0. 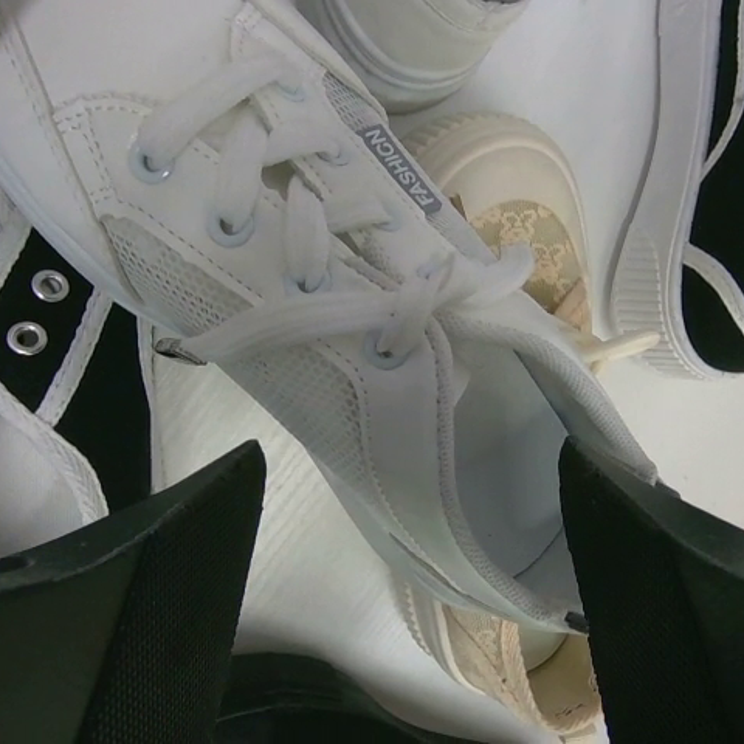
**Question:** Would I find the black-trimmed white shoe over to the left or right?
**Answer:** Left.

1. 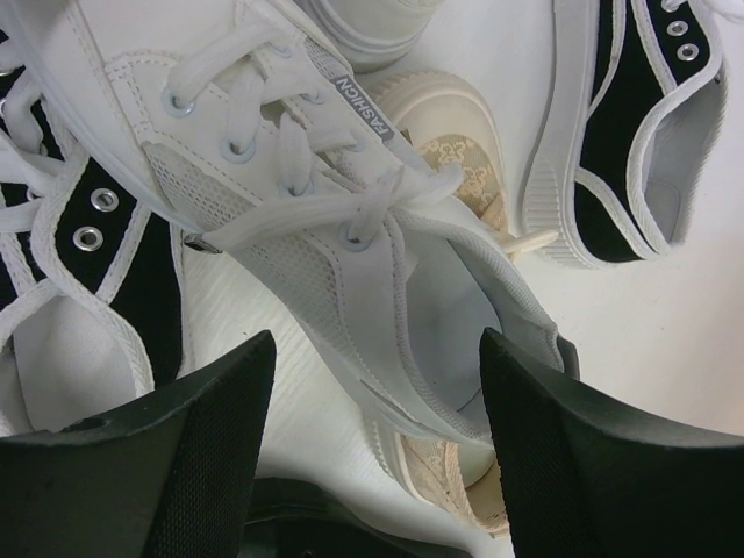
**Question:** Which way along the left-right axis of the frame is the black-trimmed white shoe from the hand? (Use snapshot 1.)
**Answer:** Right.

